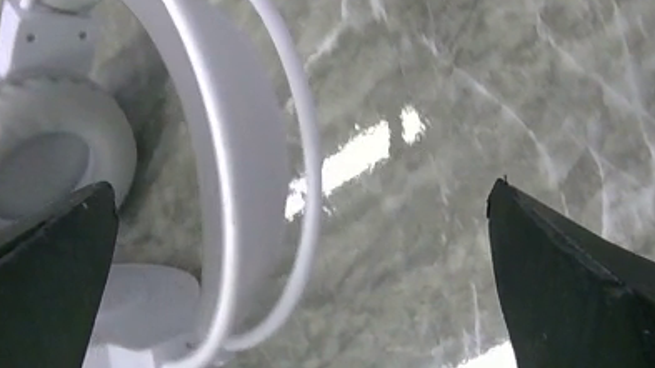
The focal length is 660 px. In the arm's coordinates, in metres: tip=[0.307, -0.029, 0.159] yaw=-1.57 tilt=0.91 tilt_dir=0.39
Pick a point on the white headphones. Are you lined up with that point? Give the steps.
White headphones: pixel (20, 130)
Going straight down, the gripper lands at: (465, 143)
Error right in the picture ≈ -0.165 m
Error up in the picture ≈ 0.006 m
Picture right, in the arm's axes = (cos(yaw), sin(yaw)) = (cos(-1.57), sin(-1.57)) = (0.001, -1.000)
Picture up, in the arm's axes = (-sin(yaw), cos(yaw)) = (1.000, 0.001)
Move = error right × picture right + error up × picture up = -0.165 × (0.001, -1.000) + 0.006 × (1.000, 0.001) = (0.006, 0.165) m
Target = tip + move = (0.307, -0.029) + (0.006, 0.165) = (0.313, 0.136) m
Distance to move = √(0.006² + 0.165²) = 0.165 m
Lined up (within 0.02 m)? 0.165 ≥ 0.02, so no
